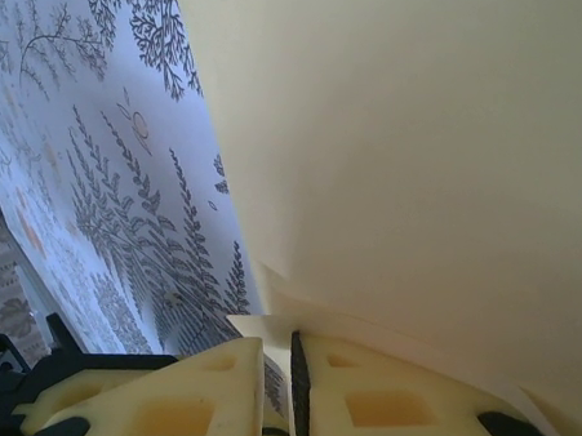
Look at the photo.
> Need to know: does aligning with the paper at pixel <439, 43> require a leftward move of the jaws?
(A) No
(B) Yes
(A) No
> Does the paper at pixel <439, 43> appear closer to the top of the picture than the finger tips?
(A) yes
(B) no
(A) yes
